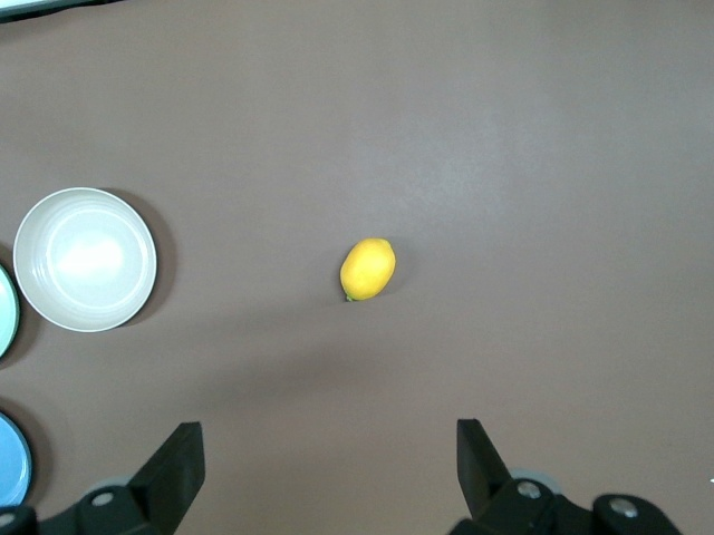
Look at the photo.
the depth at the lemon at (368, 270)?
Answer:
The depth is 21.3 inches.
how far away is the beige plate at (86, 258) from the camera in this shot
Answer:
Somewhere near 23.6 inches.
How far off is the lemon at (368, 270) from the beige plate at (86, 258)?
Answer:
It comes to 15.6 inches.
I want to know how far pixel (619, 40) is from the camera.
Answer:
22.3 inches or so.
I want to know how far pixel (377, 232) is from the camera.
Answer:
Pixel (377, 232) sits about 23.4 inches away.
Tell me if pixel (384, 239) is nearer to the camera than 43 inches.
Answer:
yes
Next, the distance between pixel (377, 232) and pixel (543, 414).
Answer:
The distance is about 13.7 inches.
